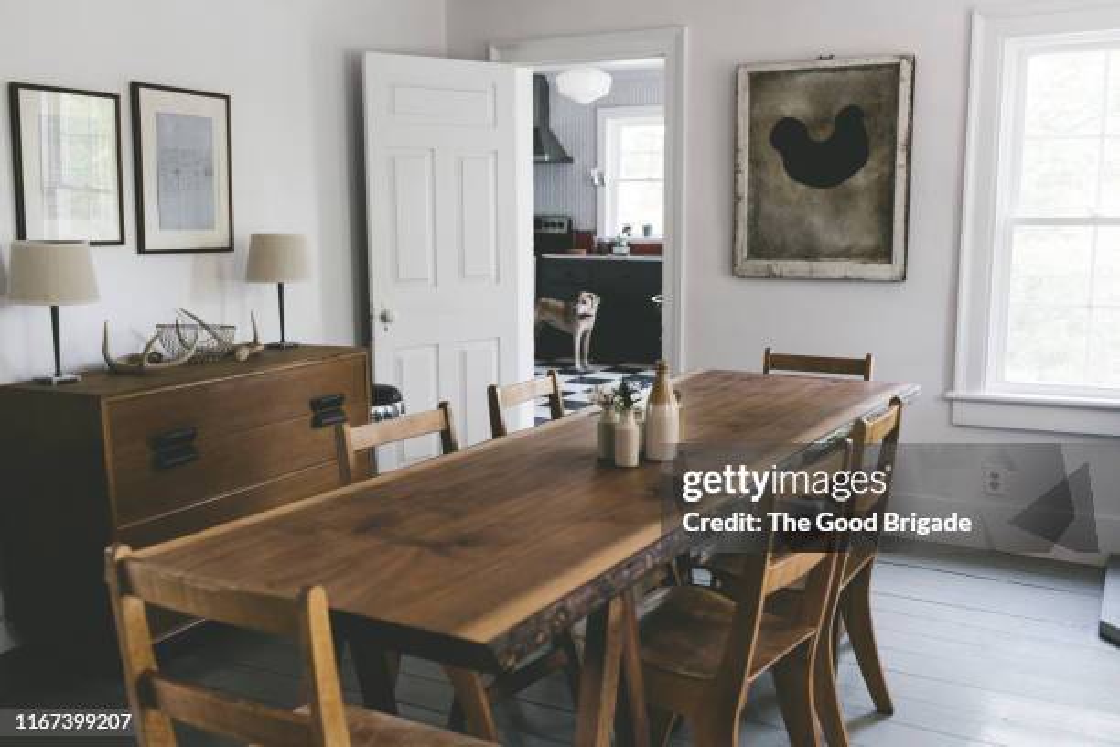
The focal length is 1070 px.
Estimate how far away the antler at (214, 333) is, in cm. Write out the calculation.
Edges: (179, 312), (255, 318)
Physical size ≈ 28.5 cm
Size in pixels = √((255 − 179)² + (318 − 312)²) = 76 px
Depth = focal length × physical size ÷ size in pixels = 1070 × 28.5 ÷ 76 = 401.2 cm
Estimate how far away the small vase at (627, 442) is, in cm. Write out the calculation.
Edges: (627, 410), (627, 468)
Physical size ≈ 14.1 cm
Size in pixels = 468 − 410 = 58 px
Depth = focal length × physical size ÷ size in pixels = 1070 × 14.1 ÷ 58 = 260.1 cm
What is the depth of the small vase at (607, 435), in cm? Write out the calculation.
Edges: (606, 407), (605, 463)
Physical size ≈ 13.8 cm
Size in pixels = √((606 − 605)² + (463 − 407)²) = 56 px
Depth = focal length × physical size ÷ size in pixels = 1070 × 13.8 ÷ 56 = 263.7 cm
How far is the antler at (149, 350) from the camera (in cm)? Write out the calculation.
Edges: (102, 336), (195, 354)
Physical size ≈ 32.4 cm
Size in pixels = √((195 − 102)² + (354 − 336)²) = 95 px
Depth = focal length × physical size ÷ size in pixels = 1070 × 32.4 ÷ 95 = 364.9 cm
